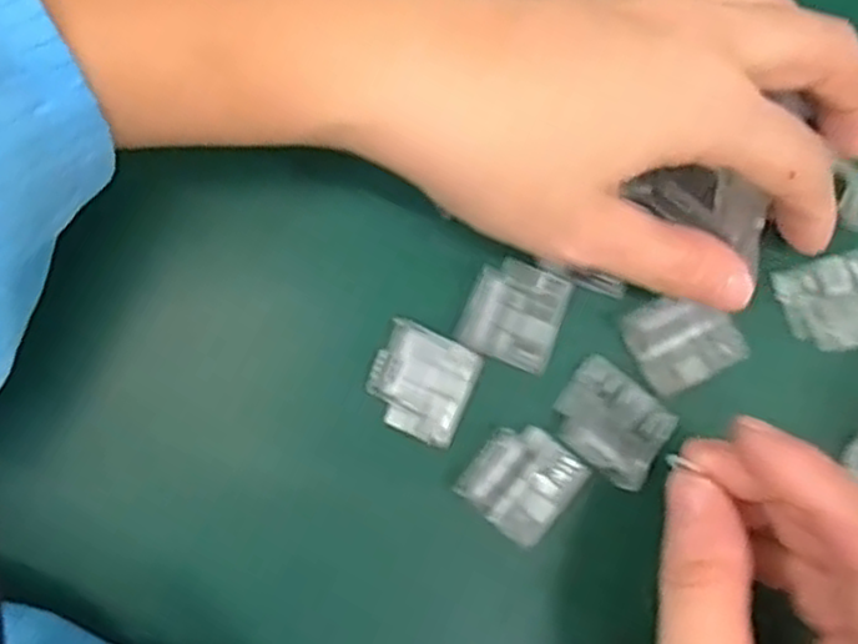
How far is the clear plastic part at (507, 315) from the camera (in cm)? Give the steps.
Edge pixels: (533, 266), (496, 360)
True span ≈ 2.9 cm
Span in pixels = √((533 - 496)² + (360 - 266)²) = 101 px
Focal length ≈ 850 px
Distance = focal length × true span / span in pixels = 850 × 2.9 / 101 = 24.4 cm
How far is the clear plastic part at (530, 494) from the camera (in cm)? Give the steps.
Edge pixels: (554, 439), (487, 521)
True span ≈ 2.9 cm
Span in pixels = √((554 - 487)² + (521 - 439)²) = 106 px
Distance = focal length × true span / span in pixels = 850 × 2.9 / 106 = 23.3 cm
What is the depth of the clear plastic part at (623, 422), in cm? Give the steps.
Edge pixels: (565, 386), (655, 459)
True span ≈ 3.3 cm
Span in pixels = √((655 - 565)² + (459 - 386)²) = 116 px
Distance = focal length × true span / span in pixels = 850 × 3.3 / 116 = 24.2 cm
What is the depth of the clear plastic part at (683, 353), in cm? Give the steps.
Edge pixels: (638, 367), (730, 316)
True span ≈ 3.0 cm
Span in pixels = √((730 - 638)² + (367 - 316)²) = 105 px
Distance = focal length × true span / span in pixels = 850 × 3.0 / 105 = 24.3 cm
